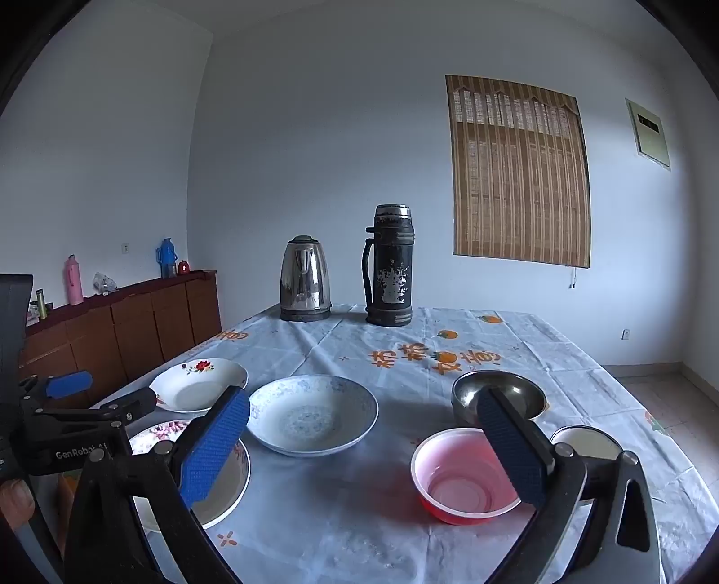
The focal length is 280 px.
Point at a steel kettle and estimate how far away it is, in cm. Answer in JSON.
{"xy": [303, 278], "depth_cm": 78.8}
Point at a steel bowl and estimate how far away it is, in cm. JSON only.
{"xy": [522, 394], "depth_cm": 31.7}
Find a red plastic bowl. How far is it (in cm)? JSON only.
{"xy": [460, 479], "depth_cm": 24.1}
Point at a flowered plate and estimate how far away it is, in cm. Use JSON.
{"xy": [225, 493], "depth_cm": 20.9}
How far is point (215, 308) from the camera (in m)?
2.465
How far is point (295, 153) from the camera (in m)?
1.962
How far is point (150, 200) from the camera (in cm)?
189.6
